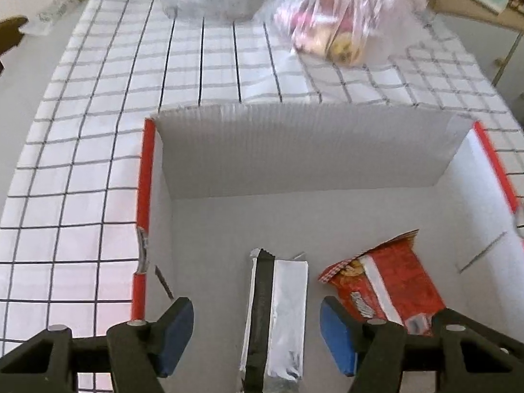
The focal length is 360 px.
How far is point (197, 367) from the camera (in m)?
0.26
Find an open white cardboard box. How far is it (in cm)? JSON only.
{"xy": [300, 148], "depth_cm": 28.7}
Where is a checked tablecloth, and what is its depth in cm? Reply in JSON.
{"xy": [107, 129], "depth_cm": 37.1}
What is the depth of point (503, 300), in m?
0.24
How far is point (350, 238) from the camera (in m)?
0.32
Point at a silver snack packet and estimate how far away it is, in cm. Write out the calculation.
Pixel: (276, 327)
Edges: (245, 326), (304, 331)
Apparent size = √((304 − 245)² + (331 − 326)²) = 59 px
True size ≈ 4.3 cm
Distance = focal length × true size ÷ apparent size = 360 × 4.3 ÷ 59 = 26.2 cm
